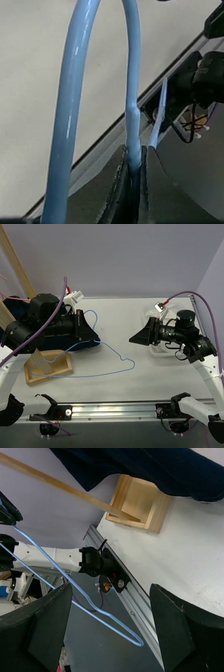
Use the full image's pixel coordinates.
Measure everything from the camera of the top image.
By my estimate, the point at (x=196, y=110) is 719 mm from the camera.
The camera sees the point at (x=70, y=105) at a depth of 82 mm.
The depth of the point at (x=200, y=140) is 731 mm.
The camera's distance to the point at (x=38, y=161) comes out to 543 mm.
